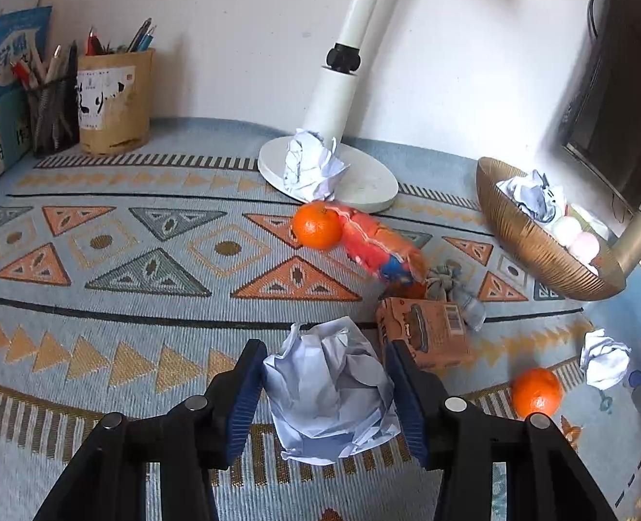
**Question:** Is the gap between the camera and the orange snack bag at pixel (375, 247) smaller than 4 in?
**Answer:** no

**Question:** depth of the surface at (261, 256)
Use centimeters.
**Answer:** 20.7 cm

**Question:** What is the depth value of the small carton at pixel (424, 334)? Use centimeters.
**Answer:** 16.1 cm

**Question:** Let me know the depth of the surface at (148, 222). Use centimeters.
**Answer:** 20.2 cm

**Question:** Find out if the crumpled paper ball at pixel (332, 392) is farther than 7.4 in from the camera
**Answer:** no

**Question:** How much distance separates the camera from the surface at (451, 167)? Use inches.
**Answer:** 17.2 in

